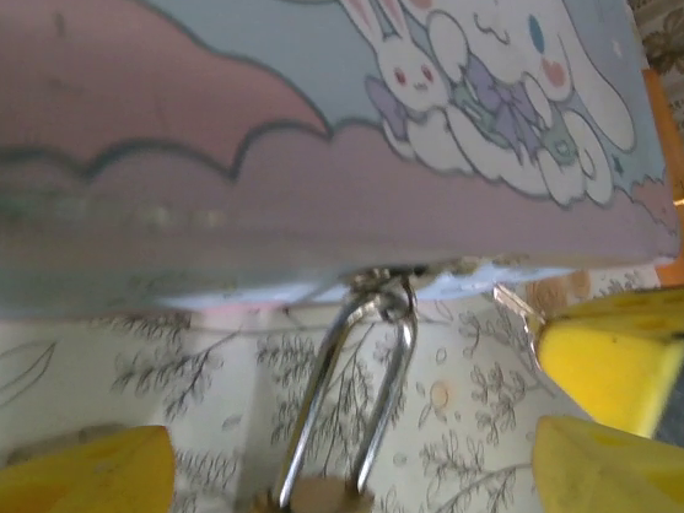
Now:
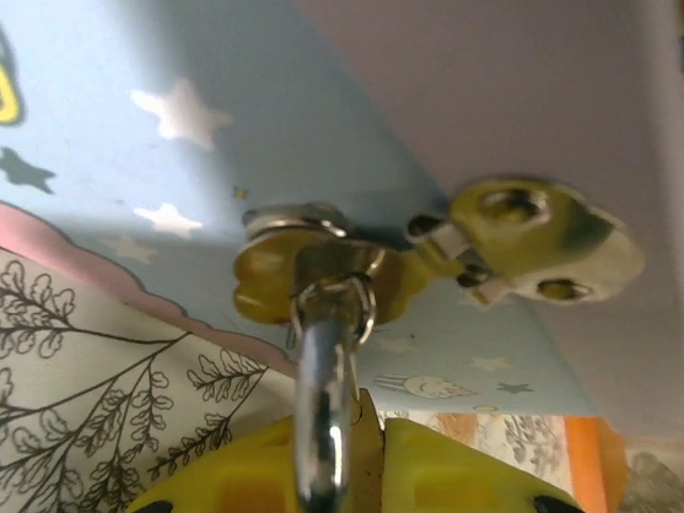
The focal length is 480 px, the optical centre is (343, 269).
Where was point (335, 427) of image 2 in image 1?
moved
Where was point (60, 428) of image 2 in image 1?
[331, 405]
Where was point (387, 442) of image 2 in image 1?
on the gripper
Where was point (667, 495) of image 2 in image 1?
out of view
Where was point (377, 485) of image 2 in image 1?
on the gripper
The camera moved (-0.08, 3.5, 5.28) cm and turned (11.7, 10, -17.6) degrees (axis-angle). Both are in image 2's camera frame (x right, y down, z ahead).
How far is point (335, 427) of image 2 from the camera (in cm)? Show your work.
Match in image 1: it moved, so can't triangulate
Estimated depth ~ 5.2 cm
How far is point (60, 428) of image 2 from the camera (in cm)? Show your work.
Match in image 1: (331, 405)
Lens distortion: small
With the camera's turn undone = (331, 405) rotated by (-11.7, -10, 17.6) degrees = (180, 498)
Shift in x = 180 - 60 = 120 px
Pixels from centre = 180 - 343 = -163 px
Depth = (focal length * move right - pixels from centre * move ahead) / shift = (480 * (-0.08) - (-163) * 5.28) / 120 = (-38.4 - (-860.64)) / 120 = 822.24 / 120 = 6.9 cm
